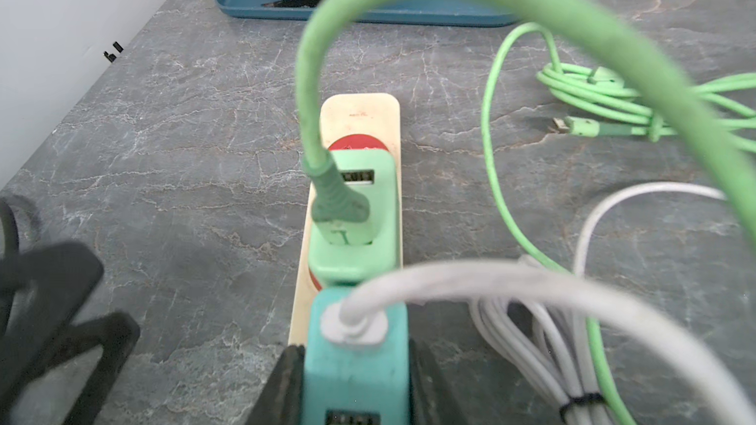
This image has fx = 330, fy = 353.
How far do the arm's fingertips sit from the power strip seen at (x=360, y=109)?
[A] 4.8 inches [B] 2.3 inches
A
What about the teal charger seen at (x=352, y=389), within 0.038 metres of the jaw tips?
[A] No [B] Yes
B
